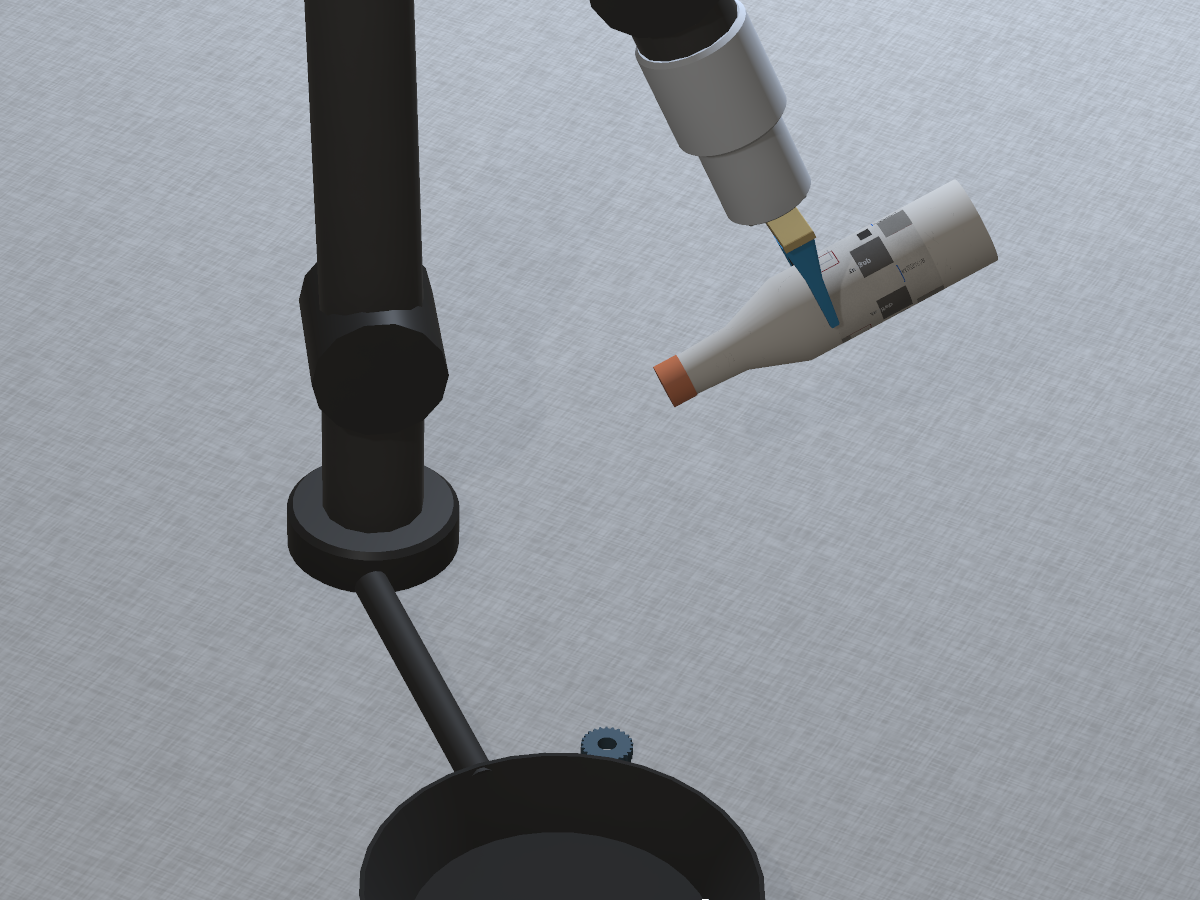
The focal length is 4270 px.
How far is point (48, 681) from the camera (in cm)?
272.7
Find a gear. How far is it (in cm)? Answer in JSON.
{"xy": [608, 741], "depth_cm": 268.7}
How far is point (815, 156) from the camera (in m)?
3.251
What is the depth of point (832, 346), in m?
2.776
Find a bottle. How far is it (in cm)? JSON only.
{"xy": [855, 289], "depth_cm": 275.5}
